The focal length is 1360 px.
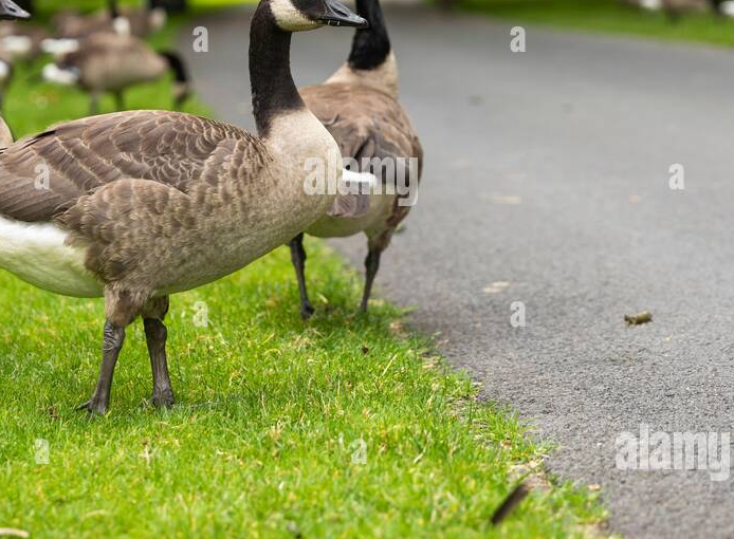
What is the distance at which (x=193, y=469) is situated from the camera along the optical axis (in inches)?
189

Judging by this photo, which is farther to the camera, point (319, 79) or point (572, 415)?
point (319, 79)

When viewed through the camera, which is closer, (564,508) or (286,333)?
(564,508)

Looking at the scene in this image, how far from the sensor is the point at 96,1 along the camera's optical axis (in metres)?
43.7

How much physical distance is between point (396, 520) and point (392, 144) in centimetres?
273

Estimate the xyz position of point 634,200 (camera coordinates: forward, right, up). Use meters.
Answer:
(10.33, 2.02, 0.53)

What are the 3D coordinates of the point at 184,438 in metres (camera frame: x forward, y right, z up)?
(5.18, -0.69, -0.64)

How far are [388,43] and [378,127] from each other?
133 centimetres

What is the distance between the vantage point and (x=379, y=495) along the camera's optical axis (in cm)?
452

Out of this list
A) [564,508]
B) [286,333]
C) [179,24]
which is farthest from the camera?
[179,24]

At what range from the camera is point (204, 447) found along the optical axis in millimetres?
5067

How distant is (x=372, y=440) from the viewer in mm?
5069

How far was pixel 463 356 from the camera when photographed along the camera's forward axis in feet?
21.2

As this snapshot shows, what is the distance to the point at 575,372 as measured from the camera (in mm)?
6072

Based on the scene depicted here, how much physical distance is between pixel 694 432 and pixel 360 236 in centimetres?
514

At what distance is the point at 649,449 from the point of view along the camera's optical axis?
16.4ft

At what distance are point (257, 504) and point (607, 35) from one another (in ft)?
75.9

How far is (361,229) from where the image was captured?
6.77 meters

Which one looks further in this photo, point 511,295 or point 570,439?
point 511,295

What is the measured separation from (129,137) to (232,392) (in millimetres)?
1212

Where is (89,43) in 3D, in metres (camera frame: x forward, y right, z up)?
(15.52, -3.18, 2.58)

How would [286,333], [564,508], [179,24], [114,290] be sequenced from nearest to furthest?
[564,508], [114,290], [286,333], [179,24]

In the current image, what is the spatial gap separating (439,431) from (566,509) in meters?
0.86
